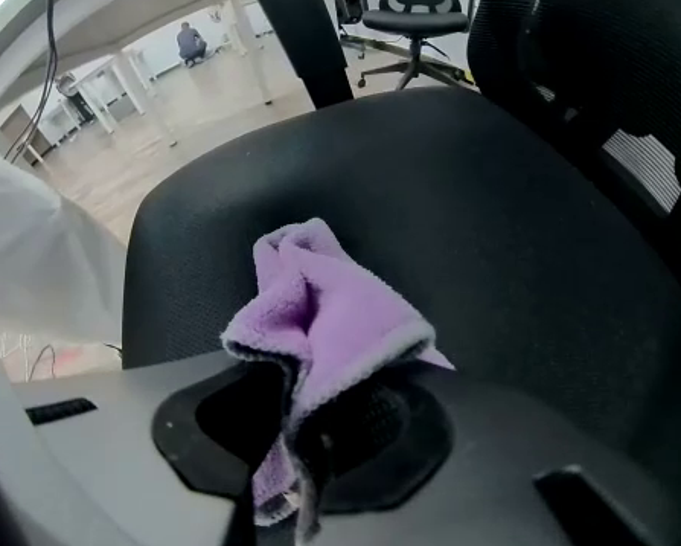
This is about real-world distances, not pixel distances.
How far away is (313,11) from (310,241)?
211 mm

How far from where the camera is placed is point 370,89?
113.1 cm

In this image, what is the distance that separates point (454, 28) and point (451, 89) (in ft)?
3.222

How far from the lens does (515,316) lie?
11.6 cm

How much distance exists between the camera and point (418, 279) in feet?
0.415

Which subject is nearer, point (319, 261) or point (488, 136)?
point (319, 261)

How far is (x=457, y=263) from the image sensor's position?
5.10 inches

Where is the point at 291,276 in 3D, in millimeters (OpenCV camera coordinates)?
(-22, 2, 103)

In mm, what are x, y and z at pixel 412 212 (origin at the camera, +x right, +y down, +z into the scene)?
(47, -37, 143)

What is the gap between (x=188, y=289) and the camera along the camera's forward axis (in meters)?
0.133

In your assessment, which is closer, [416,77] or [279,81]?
[416,77]

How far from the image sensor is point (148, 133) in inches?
50.51

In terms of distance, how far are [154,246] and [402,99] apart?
0.268 metres

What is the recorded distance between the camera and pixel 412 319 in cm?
8.6

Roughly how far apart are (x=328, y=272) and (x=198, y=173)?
156 millimetres

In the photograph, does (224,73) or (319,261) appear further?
(224,73)

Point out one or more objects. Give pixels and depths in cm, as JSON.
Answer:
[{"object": "chair seat", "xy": [512, 238], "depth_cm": 13.5}, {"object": "bunched cloth", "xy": [320, 307], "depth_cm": 10.1}]

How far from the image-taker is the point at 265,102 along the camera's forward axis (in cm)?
118.8
